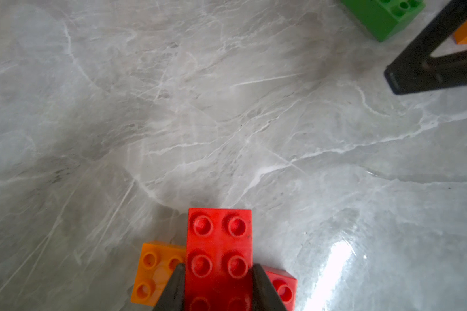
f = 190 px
[request] Measure how far the dark green brick near (386, 17) is from the gripper's fingertips.
Options: 121 millimeters | 237 millimeters
[reply] 237 millimeters
[request] I want to know how far the orange brick near (161, 256) is from the camera.
Options: 121 millimeters | 30 millimeters | 60 millimeters | 242 millimeters
[reply] 121 millimeters
[request] Measure the sideways offset of the orange brick near (161, 256) from the jaws.
Options: left: 36 millimeters | right: 36 millimeters
[reply] left: 36 millimeters
